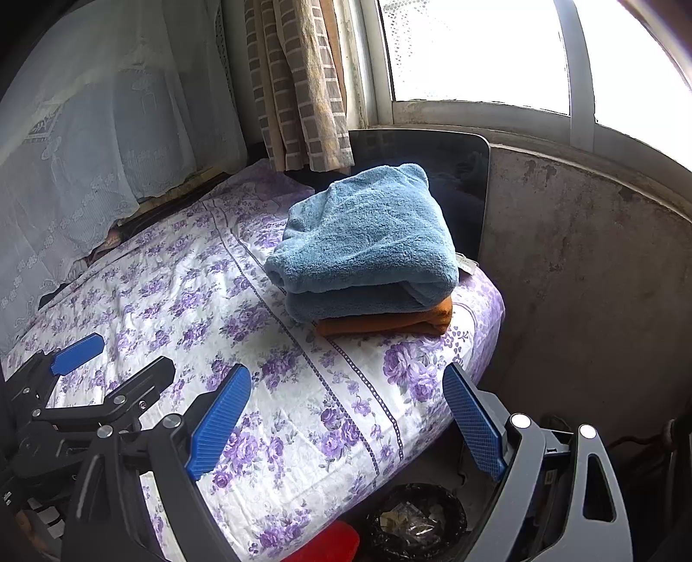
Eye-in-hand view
the blue garment at 368,241 width, estimated	7.2 inches
range to the dark panel	19.6 inches
the orange garment at 389,322 z distance from camera	10.6 inches
